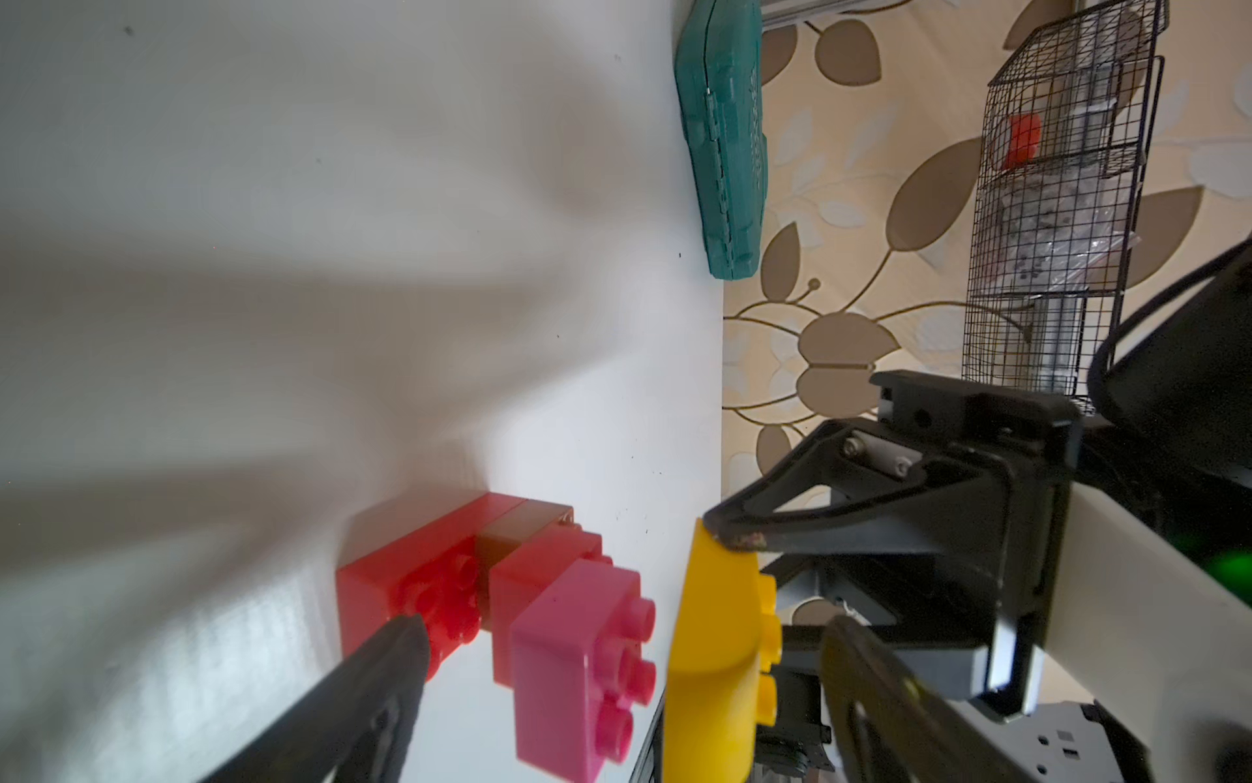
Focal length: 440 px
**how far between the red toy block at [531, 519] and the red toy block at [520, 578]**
0.034m

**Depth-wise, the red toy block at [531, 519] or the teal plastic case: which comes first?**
The red toy block

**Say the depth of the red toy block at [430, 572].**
0.121m

